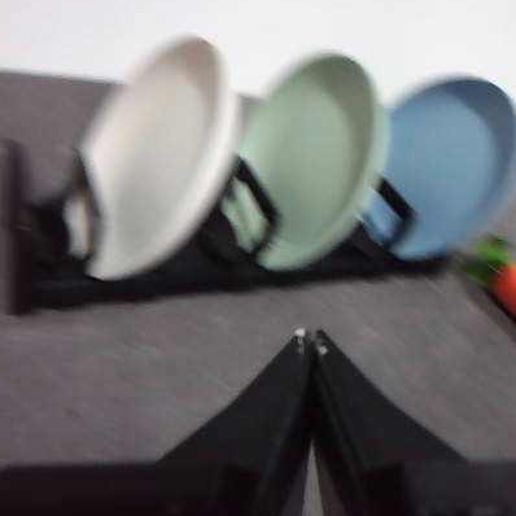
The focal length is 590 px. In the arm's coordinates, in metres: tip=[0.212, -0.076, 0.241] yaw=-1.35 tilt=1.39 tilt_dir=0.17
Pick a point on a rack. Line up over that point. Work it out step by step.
Rack: pixel (145, 283)
Going straight down, the gripper lands: below the picture
Offset right in the picture ≈ -0.077 m
Offset up in the picture ≈ 0.269 m
Picture right, in the arm's axes = (cos(yaw), sin(yaw)) = (cos(-1.35), sin(-1.35)) = (0.219, -0.976)
Picture up, in the arm's axes = (-sin(yaw), cos(yaw)) = (0.976, 0.219)
Move = offset right · picture right + offset up · picture up = -0.077 · (0.219, -0.976) + 0.269 · (0.976, 0.219) = (0.246, 0.134) m
New position = tip + move = (0.212, -0.076) + (0.246, 0.134) = (0.458, 0.058) m
Length of the move = √(0.246² + 0.134²) = 0.280 m
Lined up before the move (within 0.02 m)? 0.280 ≥ 0.02, so no
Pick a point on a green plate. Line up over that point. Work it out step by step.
Green plate: pixel (314, 160)
Going straight down, the gripper lands: below the picture
Offset right in the picture ≈ 0.035 m
Offset up in the picture ≈ 0.382 m
Picture right, in the arm's axes = (cos(yaw), sin(yaw)) = (cos(-1.35), sin(-1.35)) = (0.219, -0.976)
Picture up, in the arm's axes = (-sin(yaw), cos(yaw)) = (0.976, 0.219)
Move = offset right · picture right + offset up · picture up = 0.035 · (0.219, -0.976) + 0.382 · (0.976, 0.219) = (0.380, 0.049) m
New position = tip + move = (0.212, -0.076) + (0.380, 0.049) = (0.592, -0.027) m
Length of the move = √(0.380² + 0.049²) = 0.383 m
Lined up before the move (within 0.02 m)? 0.383 ≥ 0.02, so no
